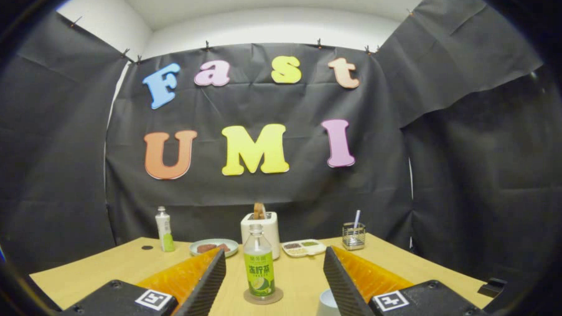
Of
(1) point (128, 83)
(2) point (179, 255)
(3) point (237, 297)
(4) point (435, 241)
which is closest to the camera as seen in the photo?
(3) point (237, 297)

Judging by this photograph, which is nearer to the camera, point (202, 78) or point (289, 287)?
point (289, 287)

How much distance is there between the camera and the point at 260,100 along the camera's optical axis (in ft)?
3.46

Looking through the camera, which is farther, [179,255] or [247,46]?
[247,46]

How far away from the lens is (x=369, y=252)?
596mm

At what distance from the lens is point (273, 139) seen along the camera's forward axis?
1.03m

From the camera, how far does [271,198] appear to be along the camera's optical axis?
0.96m

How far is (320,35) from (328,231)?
4.990 feet

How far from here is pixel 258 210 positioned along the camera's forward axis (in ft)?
2.36

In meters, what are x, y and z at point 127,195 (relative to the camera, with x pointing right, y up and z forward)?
(-0.807, -0.209, 0.807)

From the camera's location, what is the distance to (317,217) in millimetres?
964

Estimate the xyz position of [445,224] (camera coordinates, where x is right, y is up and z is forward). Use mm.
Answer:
(875, -380, 720)

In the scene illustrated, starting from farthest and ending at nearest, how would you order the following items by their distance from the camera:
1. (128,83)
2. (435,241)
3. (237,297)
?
1. (128,83)
2. (435,241)
3. (237,297)

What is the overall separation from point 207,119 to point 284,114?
0.41 meters

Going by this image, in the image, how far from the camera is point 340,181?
101.5 cm

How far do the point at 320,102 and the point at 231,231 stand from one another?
0.91 m

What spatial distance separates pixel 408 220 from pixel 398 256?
608mm

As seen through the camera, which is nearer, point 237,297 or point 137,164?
point 237,297

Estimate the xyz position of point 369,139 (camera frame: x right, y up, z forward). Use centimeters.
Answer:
(50.8, 12.8, 107.6)

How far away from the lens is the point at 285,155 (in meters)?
1.01

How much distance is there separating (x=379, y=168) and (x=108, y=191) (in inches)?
59.57

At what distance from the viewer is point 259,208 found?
0.73 meters

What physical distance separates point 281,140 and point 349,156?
1.247 ft
